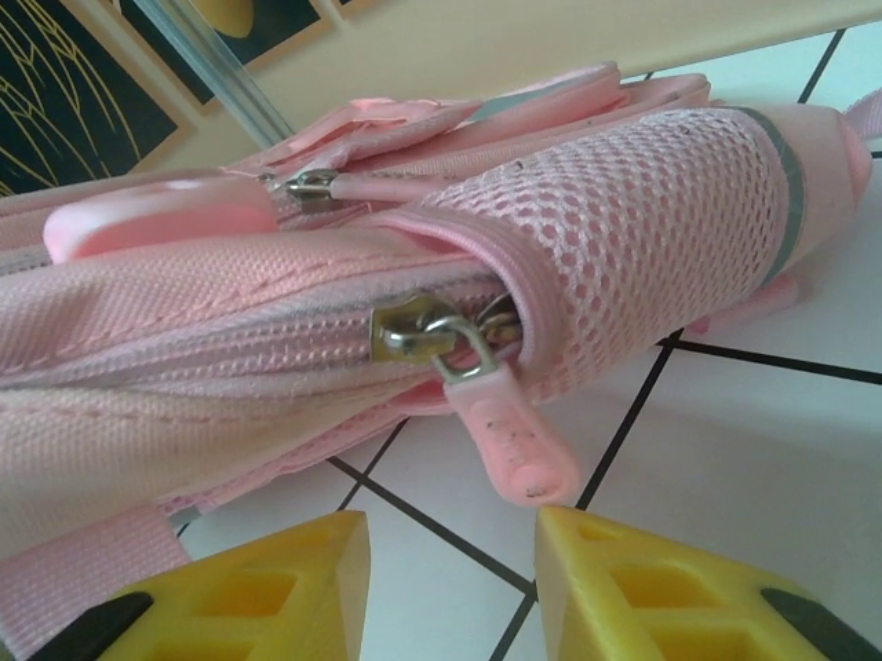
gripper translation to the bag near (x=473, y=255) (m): right: 0.004 / up: 0.041 / forward: 0.028
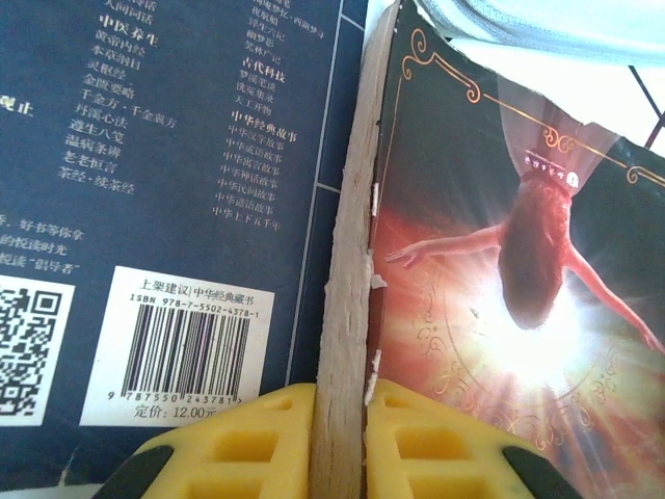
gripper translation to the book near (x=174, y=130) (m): left: 0.035 / up: 0.057 / forward: 0.021
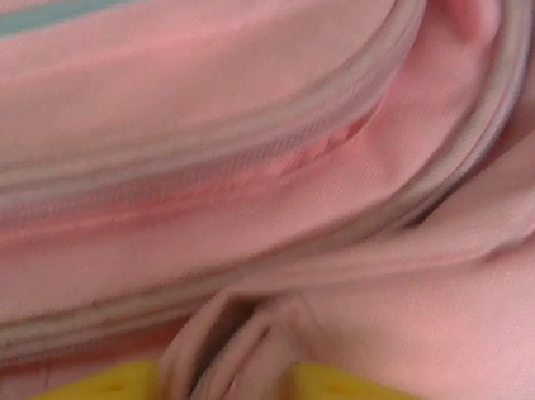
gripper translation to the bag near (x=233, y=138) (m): right: 0.002 / up: 0.036 / forward: 0.036
